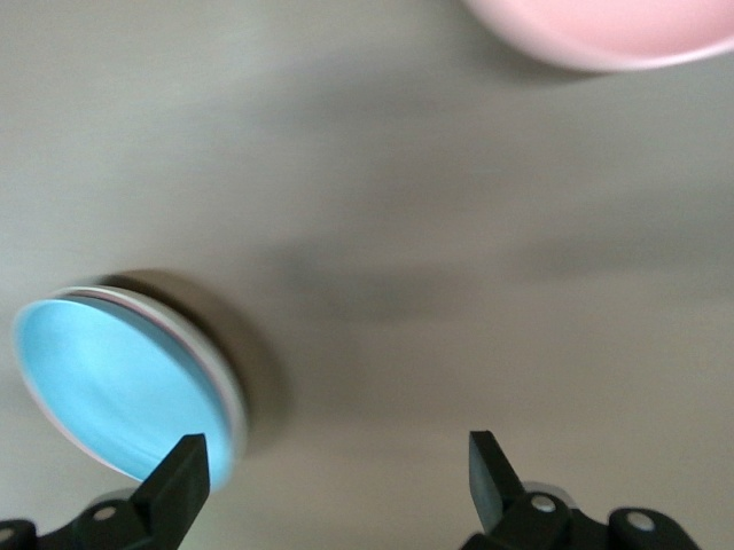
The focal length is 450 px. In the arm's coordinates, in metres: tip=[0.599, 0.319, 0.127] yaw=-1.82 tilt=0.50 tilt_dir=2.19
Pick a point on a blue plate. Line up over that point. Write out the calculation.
Blue plate: at (120, 386)
Spot straight below the gripper: (418, 282)
Gap right in the picture ≈ -0.241 m
Gap up in the picture ≈ -0.121 m
Picture right, in the arm's axes = (cos(yaw), sin(yaw)) = (cos(-1.82), sin(-1.82)) = (-0.247, -0.969)
Picture up, in the arm's axes = (-sin(yaw), cos(yaw)) = (0.969, -0.247)
Move = gap right × picture right + gap up × picture up = -0.241 × (-0.247, -0.969) + (-0.121) × (0.969, -0.247) = (-0.058, 0.263) m
Target = tip + move = (0.599, 0.319) + (-0.058, 0.263) = (0.541, 0.582) m
Distance to move = √((-0.058)² + 0.263²) = 0.269 m
Already lined up (within 0.02 m)? 0.269 ≥ 0.02, so no
